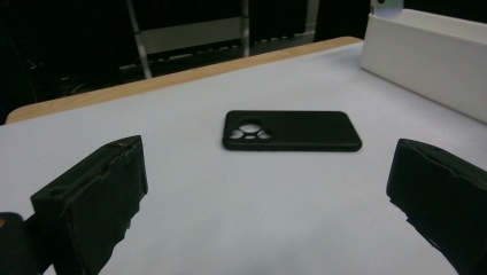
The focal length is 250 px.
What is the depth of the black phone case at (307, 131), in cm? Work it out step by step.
Physical span ≈ 16.0 cm
Edge pixels: (224, 131), (355, 131)
Span in pixels = 355 - 224 = 131 px
Distance = focal length × physical span / span in pixels = 250 × 16.0 / 131 = 30.5 cm
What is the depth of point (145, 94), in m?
0.405
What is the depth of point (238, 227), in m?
0.214
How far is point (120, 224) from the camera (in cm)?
7.4
